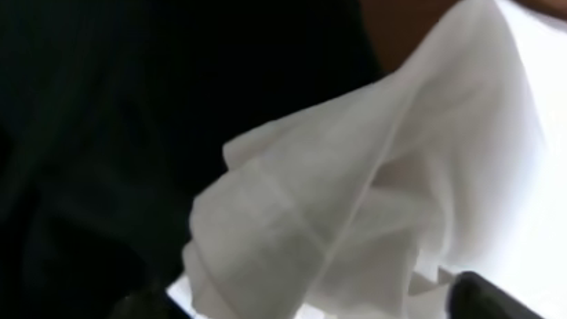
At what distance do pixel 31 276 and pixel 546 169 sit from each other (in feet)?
0.60

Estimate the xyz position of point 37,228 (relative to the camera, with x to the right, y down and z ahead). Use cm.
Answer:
(-8.5, 2.4, 16.1)

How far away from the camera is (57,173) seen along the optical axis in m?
0.16

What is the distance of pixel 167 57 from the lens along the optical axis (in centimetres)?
16.5

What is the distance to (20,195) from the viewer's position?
162 millimetres

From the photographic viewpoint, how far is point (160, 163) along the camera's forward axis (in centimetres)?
16.7

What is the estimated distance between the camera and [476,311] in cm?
8.3

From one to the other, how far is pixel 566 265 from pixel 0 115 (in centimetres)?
22.0

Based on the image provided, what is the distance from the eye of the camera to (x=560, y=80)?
157mm

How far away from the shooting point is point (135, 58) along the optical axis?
164 millimetres

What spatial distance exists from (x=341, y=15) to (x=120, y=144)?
95 millimetres

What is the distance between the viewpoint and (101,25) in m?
0.17

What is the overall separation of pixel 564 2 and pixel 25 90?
8.41 inches

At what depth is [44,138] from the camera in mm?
164

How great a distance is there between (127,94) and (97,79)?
12 mm

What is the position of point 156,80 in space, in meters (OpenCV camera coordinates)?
(-0.046, -0.029, 0.165)

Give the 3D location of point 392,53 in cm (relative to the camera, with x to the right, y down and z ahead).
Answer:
(4.5, -4.3, 17.9)

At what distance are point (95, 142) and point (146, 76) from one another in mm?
30
